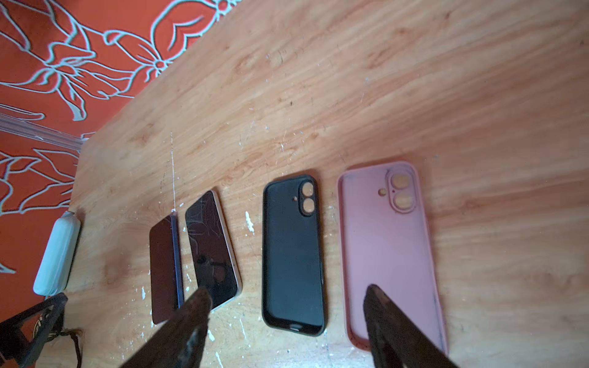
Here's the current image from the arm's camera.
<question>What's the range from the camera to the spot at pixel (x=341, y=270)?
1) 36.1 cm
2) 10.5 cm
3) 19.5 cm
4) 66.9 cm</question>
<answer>3) 19.5 cm</answer>
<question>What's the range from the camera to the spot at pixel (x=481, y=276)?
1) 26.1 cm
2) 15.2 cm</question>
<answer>2) 15.2 cm</answer>
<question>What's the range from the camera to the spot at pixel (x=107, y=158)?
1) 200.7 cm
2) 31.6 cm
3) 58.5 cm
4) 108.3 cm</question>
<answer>3) 58.5 cm</answer>
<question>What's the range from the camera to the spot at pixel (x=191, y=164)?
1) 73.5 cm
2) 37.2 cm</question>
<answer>2) 37.2 cm</answer>
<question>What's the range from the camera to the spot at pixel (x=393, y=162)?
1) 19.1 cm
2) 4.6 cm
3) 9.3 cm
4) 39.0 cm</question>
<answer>1) 19.1 cm</answer>
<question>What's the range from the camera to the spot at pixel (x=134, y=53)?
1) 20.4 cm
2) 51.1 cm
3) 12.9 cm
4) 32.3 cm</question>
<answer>2) 51.1 cm</answer>
